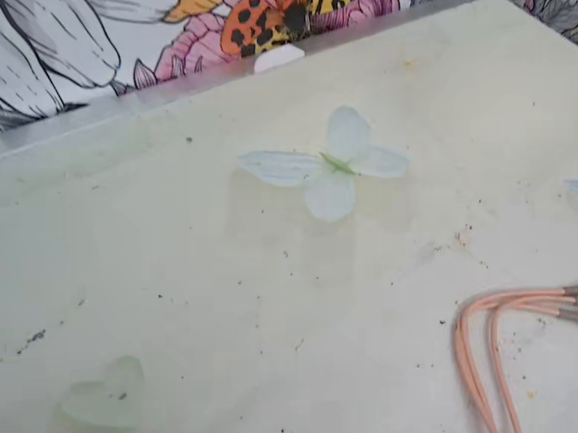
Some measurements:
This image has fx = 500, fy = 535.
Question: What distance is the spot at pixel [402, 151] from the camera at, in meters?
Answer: about 0.379 meters

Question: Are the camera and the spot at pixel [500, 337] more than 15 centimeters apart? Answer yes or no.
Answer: yes

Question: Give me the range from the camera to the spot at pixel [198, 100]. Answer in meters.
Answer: about 0.409 meters

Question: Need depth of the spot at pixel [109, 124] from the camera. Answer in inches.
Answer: about 15.3 inches

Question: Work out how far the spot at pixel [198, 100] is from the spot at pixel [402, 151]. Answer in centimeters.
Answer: about 15.5 centimeters

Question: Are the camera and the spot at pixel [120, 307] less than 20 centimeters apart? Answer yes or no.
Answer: no

